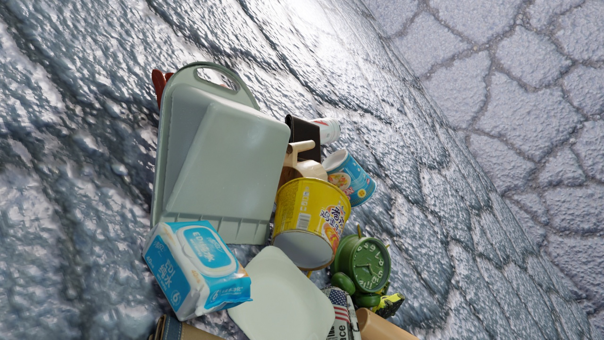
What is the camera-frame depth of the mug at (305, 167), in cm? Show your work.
Edges: (280, 175), (327, 175)
Physical size across the line of sight ≈ 9.2 cm
Apparent size = 327 - 280 = 47 px
Focal length ≈ 430 px
Depth = focal length × physical size / apparent size = 430 × 9.2 / 47 = 84.2 cm
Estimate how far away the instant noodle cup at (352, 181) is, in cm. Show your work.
Edges: (328, 155), (368, 199)
Physical size across the line of sight ≈ 13.3 cm
Apparent size = √((368 - 328)² + (199 - 155)²) = 59 px
Depth = focal length × physical size / apparent size = 430 × 13.3 / 59 = 96.9 cm
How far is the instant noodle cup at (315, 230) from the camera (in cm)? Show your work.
Edges: (311, 178), (311, 270)
Physical size across the line of sight ≈ 16.0 cm
Apparent size = 270 - 178 = 92 px
Depth = focal length × physical size / apparent size = 430 × 16.0 / 92 = 74.8 cm
